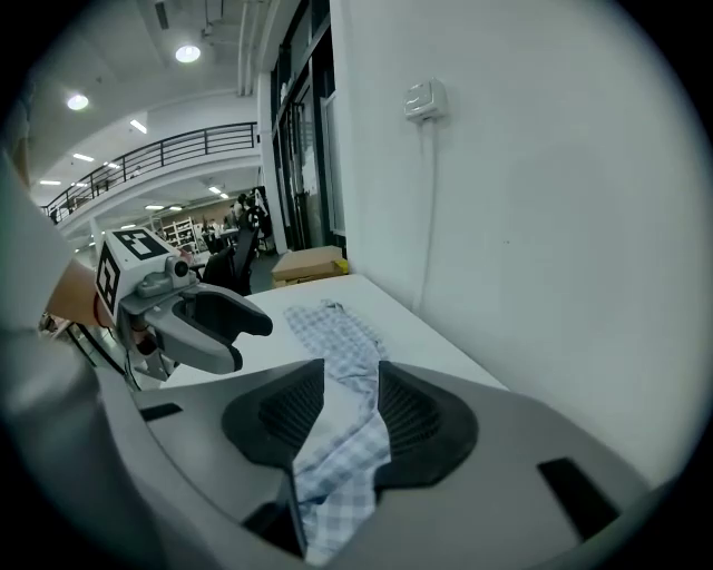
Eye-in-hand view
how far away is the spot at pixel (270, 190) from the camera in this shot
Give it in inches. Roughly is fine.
125

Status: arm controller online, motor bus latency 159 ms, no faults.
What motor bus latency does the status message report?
The reported motor bus latency is 159 ms.

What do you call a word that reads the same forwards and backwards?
A palindrome

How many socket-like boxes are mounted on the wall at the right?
Just one

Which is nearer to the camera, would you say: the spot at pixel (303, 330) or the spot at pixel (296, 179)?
spot at pixel (303, 330)

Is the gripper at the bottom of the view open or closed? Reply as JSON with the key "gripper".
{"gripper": "open"}

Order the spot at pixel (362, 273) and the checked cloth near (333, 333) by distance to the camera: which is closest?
checked cloth near (333, 333)

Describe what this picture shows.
A gripper is held over a white table with a crumpled checked cloth on it, next to a white wall, with a second gripper to the left and a large indoor workspace behind.

